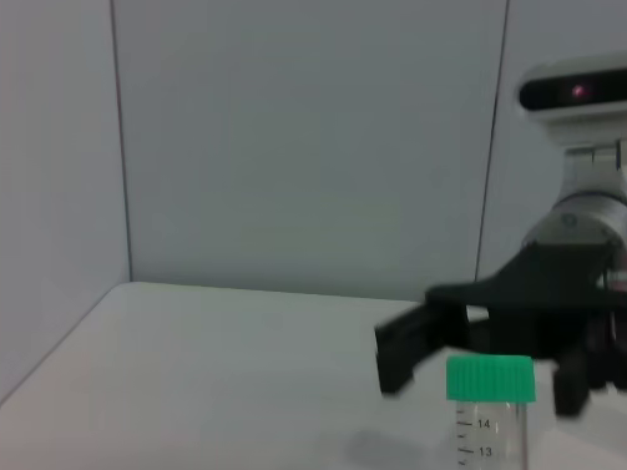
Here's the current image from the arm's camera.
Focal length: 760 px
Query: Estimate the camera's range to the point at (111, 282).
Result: 0.799 meters
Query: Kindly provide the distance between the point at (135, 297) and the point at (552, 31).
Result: 0.490 meters
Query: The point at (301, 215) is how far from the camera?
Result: 0.811 meters
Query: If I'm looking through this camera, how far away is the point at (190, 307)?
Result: 0.780 meters
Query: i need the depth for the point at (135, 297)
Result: 0.797 meters
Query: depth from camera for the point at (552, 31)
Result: 0.723 meters
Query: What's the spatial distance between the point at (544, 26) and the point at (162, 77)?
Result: 0.372 meters
